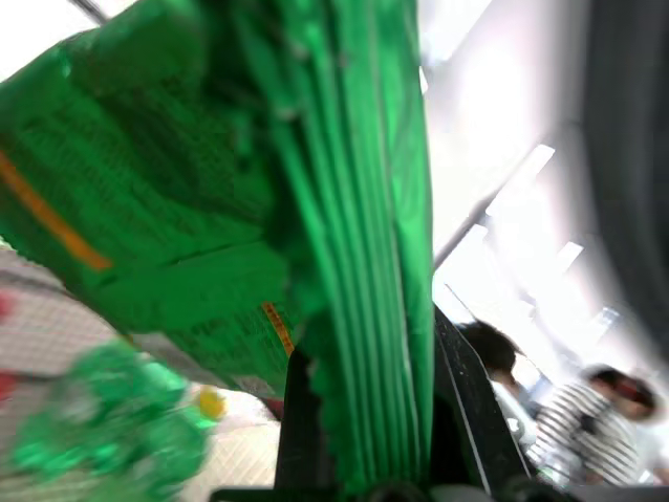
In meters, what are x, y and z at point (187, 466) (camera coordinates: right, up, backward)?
(-0.127, -0.187, -0.353)

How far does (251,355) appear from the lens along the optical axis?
0.124 metres

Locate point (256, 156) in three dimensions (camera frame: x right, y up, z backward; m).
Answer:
(-0.014, 0.016, -0.072)

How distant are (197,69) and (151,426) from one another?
37.1 cm

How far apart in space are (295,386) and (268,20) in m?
0.055

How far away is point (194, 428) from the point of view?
36.2 cm

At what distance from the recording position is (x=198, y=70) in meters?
0.075

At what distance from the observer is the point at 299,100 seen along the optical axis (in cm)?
6.8

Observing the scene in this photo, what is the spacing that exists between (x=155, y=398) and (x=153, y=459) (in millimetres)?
53

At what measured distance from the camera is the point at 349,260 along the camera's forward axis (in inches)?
2.33

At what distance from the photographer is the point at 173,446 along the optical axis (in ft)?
1.154

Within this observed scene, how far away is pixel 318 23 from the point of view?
0.215ft

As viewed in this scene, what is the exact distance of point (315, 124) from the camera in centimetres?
6.8

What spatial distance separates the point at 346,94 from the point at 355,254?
1.07 inches

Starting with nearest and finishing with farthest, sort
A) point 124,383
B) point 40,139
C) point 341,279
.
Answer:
point 341,279, point 40,139, point 124,383

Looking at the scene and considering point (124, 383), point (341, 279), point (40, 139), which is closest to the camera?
point (341, 279)

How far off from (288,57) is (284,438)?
0.205ft

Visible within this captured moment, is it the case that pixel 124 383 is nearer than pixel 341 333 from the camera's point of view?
No

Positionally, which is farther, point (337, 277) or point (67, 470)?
point (67, 470)

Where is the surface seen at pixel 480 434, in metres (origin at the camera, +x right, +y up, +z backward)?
(0.022, -0.028, -0.062)

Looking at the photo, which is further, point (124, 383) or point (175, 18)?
point (124, 383)

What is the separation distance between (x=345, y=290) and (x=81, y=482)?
0.439 m

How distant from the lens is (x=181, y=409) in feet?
1.219
